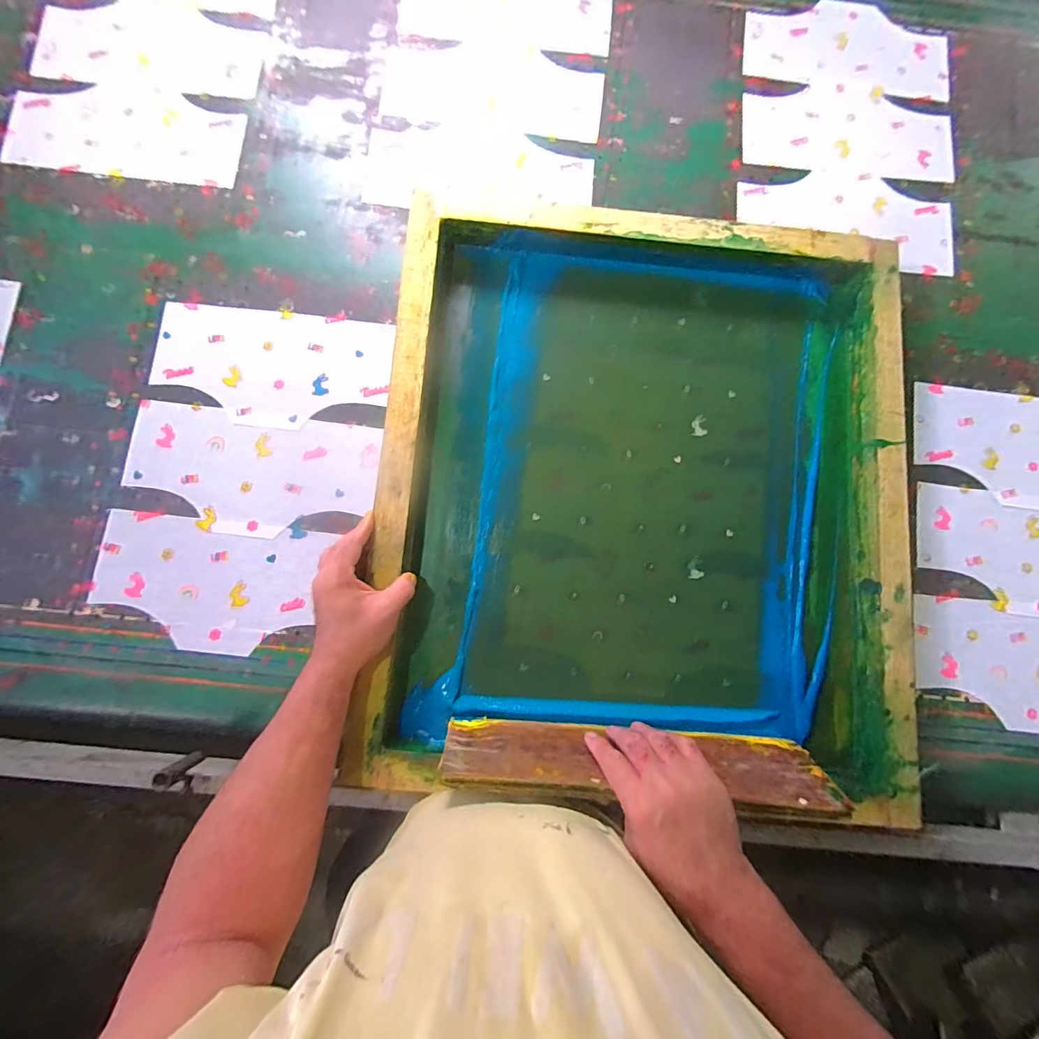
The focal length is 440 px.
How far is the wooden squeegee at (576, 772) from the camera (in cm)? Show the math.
Opposite edges: (439, 757), (842, 791)
Actual span ≈ 41.6 cm
Apparent span = √((842 - 439)² + (791 - 757)²) = 404 px
Depth = focal length × actual span / apparent span = 440 × 41.6 / 404 = 45.3 cm
